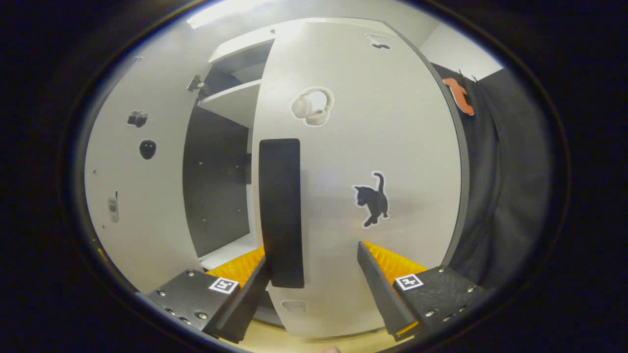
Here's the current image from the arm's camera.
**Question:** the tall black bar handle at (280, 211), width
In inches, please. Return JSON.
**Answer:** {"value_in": 1.2}

